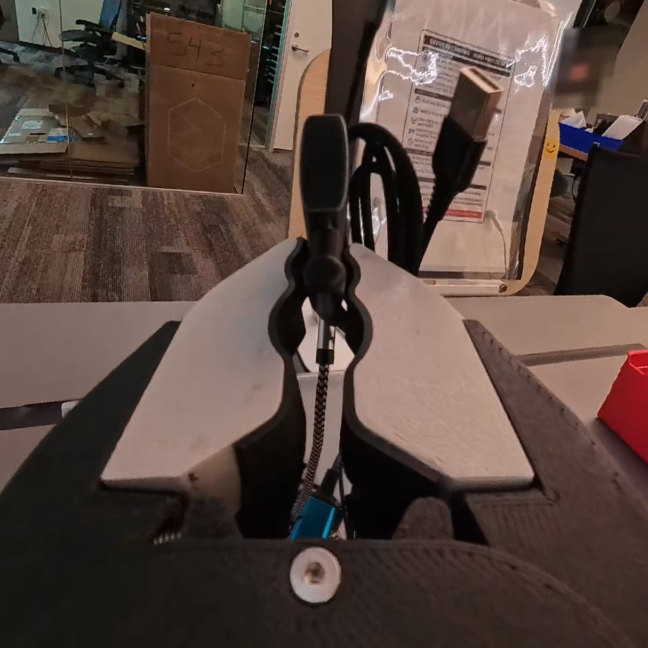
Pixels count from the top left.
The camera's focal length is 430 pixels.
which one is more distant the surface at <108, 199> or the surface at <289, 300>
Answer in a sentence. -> Ranking the surface at <108, 199> and the surface at <289, 300> by depth, the farther comes out as the surface at <108, 199>.
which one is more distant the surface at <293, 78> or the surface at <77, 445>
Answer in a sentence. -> Ranking the surface at <293, 78> and the surface at <77, 445> by depth, the farther comes out as the surface at <293, 78>.
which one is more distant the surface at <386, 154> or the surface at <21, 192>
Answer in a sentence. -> Ranking the surface at <386, 154> and the surface at <21, 192> by depth, the farther comes out as the surface at <21, 192>.
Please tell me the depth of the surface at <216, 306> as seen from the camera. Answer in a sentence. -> The depth of the surface at <216, 306> is 99mm.
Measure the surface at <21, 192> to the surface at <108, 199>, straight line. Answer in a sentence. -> The surface at <21, 192> and the surface at <108, 199> are 408mm apart.
